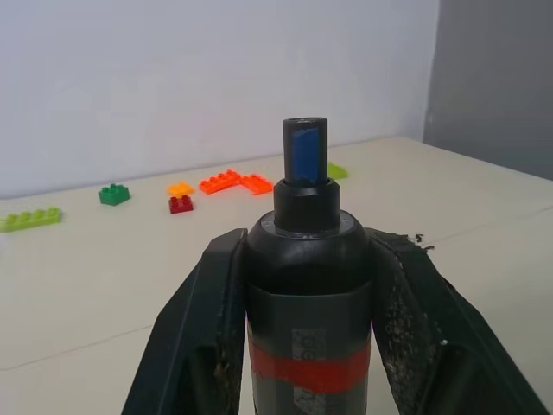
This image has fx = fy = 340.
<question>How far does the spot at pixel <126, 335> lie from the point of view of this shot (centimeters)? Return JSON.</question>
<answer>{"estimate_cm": 26.4}</answer>
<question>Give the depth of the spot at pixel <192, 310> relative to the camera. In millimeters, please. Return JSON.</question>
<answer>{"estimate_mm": 65}</answer>
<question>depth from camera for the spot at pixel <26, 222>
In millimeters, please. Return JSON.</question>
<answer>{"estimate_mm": 442}</answer>
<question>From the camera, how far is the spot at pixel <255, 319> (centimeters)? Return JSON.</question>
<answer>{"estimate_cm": 8.6}</answer>
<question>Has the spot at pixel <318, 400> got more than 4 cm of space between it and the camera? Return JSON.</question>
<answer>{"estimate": true}</answer>
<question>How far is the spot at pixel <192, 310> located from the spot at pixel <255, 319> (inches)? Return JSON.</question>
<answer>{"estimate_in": 1.0}</answer>
